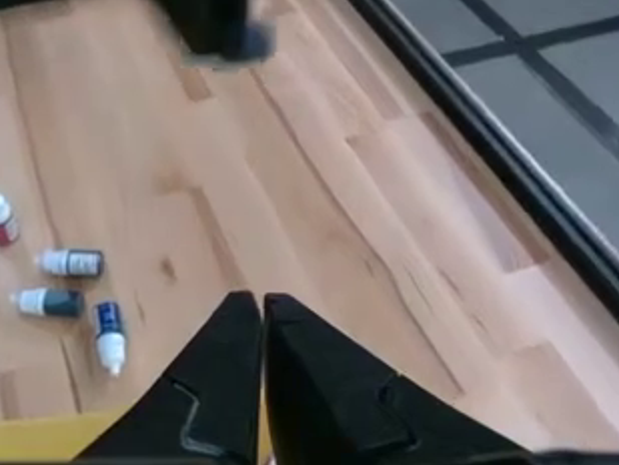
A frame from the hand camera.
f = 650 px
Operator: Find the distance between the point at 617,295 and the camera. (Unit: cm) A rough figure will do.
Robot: That's 48cm.
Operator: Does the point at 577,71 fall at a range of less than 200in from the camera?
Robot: Yes.
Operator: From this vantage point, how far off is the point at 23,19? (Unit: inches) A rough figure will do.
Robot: 24in, roughly.
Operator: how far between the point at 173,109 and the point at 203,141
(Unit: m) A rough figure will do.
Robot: Roughly 0.05m.
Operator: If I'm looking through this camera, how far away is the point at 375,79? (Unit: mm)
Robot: Close to 616mm.
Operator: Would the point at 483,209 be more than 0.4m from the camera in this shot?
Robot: Yes.
